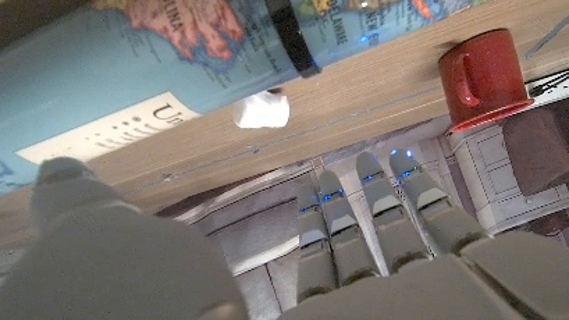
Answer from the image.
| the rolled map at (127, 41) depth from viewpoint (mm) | 131 |
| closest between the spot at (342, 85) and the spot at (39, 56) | spot at (39, 56) |
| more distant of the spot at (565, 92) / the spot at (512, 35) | spot at (565, 92) |
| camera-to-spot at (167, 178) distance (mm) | 560 |
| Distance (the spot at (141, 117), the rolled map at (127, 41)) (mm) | 31 |
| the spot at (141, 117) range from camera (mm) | 149 |
